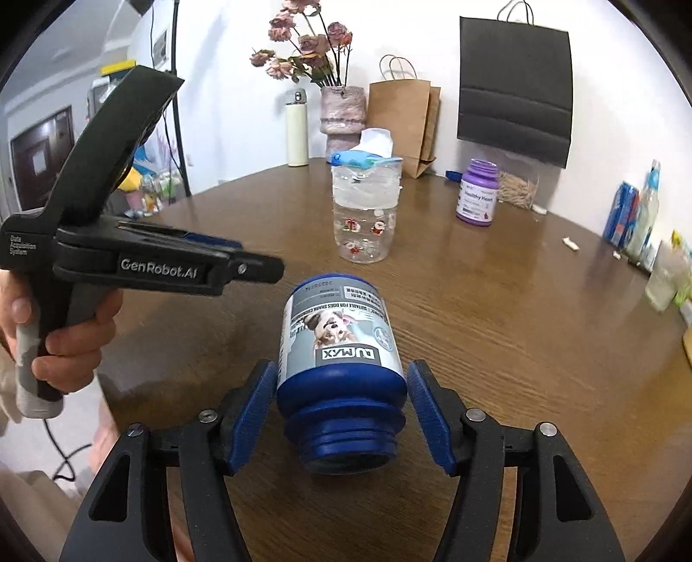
Tell me how far into the scene the spot at pixel (338, 234) sits, measured from the camera. [inches] Digits only.
=> 10.3
Depth reading at the spot at pixel (143, 405)? [inches] Digits only.
=> 5.5
Camera distance of the spot at pixel (132, 254)? [inches] Digits only.
=> 3.0
Where along the depth axis is the spot at pixel (380, 349), counting from the camera? [inches] Digits only.
=> 4.3
Which sits further from the lens, the spot at pixel (347, 250) or the spot at pixel (238, 202)?
=> spot at pixel (238, 202)
Please verify whether the lens is less than 9 inches from the spot at pixel (245, 507). Return a boolean.
=> True
